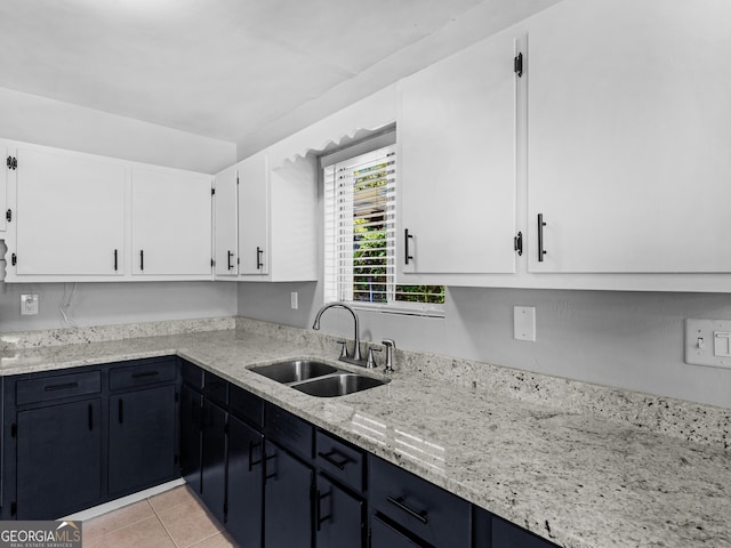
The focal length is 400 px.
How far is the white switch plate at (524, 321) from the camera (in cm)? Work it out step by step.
Opposite edges: (524, 306), (524, 341)
Actual size ≈ 13.5 cm
Size in pixels = 341 − 306 = 35 px
Depth = focal length × actual size ÷ size in pixels = 400 × 13.5 ÷ 35 = 154.3 cm
